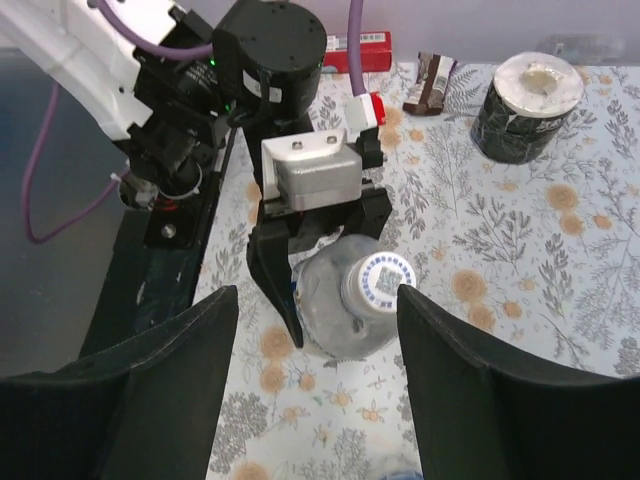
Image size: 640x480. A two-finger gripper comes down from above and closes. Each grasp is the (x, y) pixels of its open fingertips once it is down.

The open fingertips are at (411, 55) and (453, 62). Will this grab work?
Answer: No

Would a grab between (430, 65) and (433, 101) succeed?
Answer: No

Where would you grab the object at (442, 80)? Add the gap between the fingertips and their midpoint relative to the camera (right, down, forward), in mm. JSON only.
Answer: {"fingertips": [[408, 83], [453, 91]], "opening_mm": 68, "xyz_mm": [170, -242, 602]}

